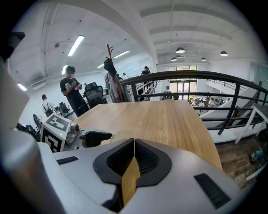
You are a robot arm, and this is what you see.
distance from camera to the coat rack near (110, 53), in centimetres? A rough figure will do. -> about 81 cm
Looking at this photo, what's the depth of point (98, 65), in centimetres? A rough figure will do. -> about 446 cm
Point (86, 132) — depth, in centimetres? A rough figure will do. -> about 17 cm
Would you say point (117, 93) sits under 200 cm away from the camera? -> yes
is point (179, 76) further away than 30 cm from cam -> yes
